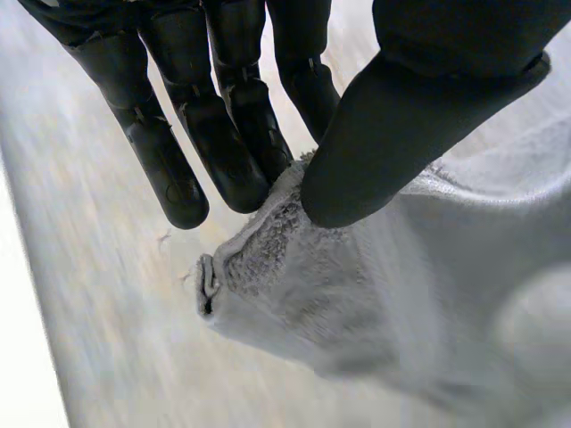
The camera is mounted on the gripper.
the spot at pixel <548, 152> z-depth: 60.0 centimeters.
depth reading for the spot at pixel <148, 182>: 54.3 centimeters.
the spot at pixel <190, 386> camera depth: 48.7 centimeters.
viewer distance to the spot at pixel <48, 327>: 49.4 centimeters.
